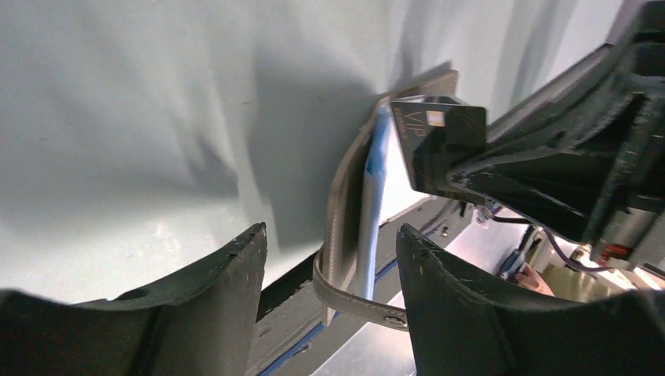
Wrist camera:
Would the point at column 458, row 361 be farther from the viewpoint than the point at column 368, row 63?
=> No
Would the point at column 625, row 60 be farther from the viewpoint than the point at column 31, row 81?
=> Yes
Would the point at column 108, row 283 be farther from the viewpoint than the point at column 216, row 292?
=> Yes
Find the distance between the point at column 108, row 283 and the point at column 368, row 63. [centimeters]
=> 15.0 centimeters
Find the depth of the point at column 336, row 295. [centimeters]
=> 15.7 centimeters
